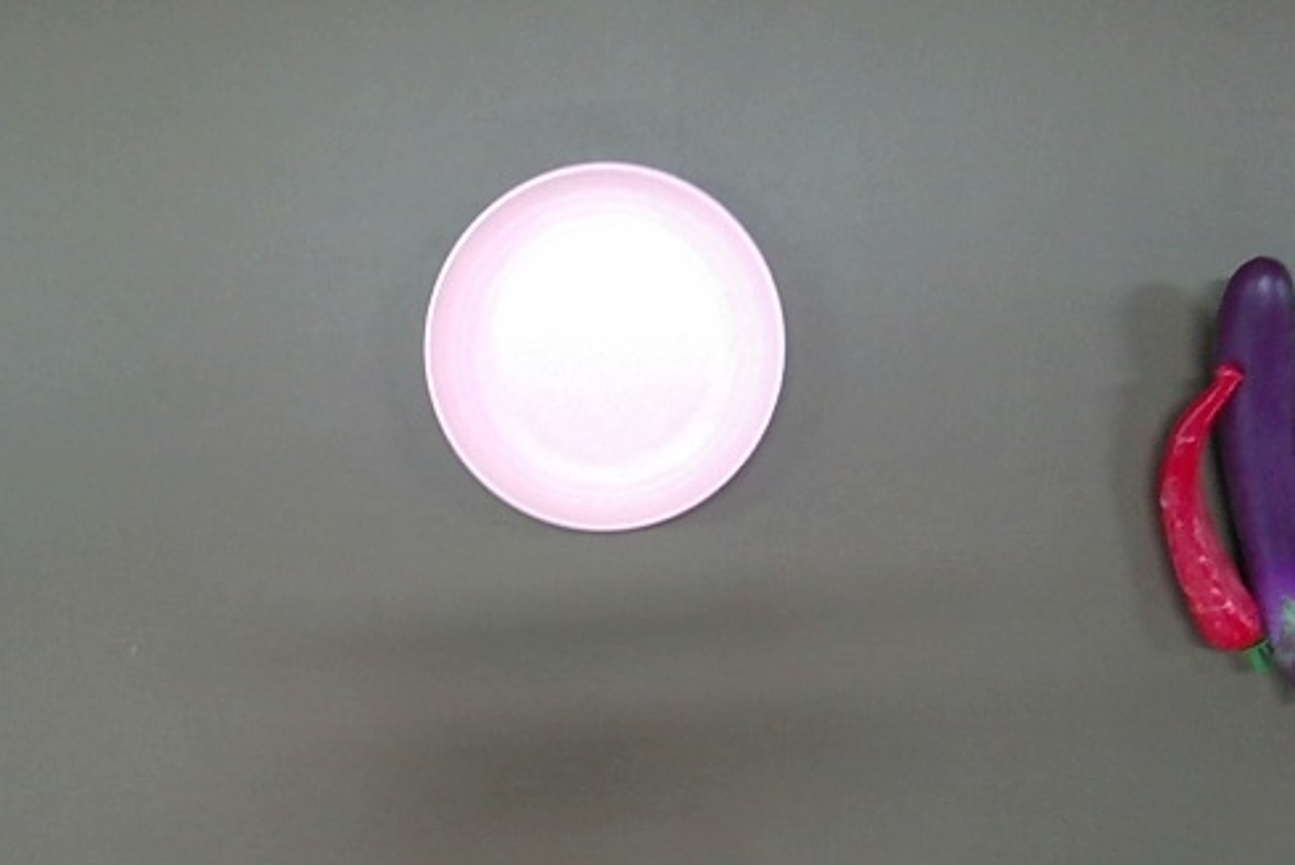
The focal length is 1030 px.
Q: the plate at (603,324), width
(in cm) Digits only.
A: 19.6
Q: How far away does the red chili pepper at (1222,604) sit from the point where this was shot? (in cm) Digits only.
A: 56.4
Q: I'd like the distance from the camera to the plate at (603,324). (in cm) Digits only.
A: 57.3
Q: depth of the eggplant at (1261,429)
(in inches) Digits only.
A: 21.2
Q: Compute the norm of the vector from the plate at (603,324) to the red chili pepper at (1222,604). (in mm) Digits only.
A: 377
